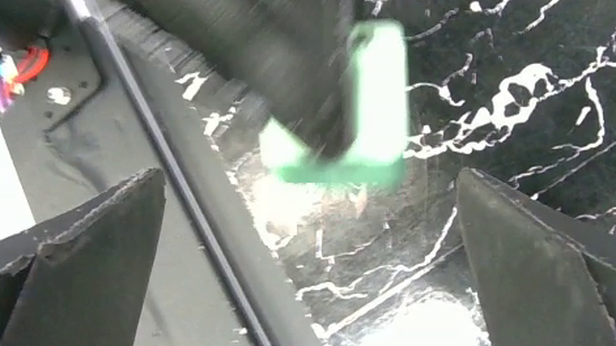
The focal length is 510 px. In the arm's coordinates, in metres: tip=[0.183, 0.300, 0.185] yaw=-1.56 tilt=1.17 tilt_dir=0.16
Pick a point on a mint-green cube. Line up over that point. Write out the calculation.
Mint-green cube: at (369, 110)
Spot straight below the gripper: (412, 221)
Offset right in the picture ~ 0.022 m (measured parallel to the ground, though from here the point appears left of the landing spot)
Offset up in the picture ~ 0.016 m
Picture right, in the arm's axes = (cos(yaw), sin(yaw)) = (cos(-1.56), sin(-1.56)) = (0.011, -1.000)
Picture up, in the arm's axes = (-sin(yaw), cos(yaw)) = (1.000, 0.011)
Move = offset right * picture right + offset up * picture up = 0.022 * (0.011, -1.000) + 0.016 * (1.000, 0.011) = (0.016, -0.022) m
New position = tip + move = (0.183, 0.300) + (0.016, -0.022) = (0.199, 0.278) m
Length of the move = sqrt(0.016**2 + (-0.022)**2) = 0.027 m
Lined up before the move (within 0.02 m)? 0.027 >= 0.02, so no
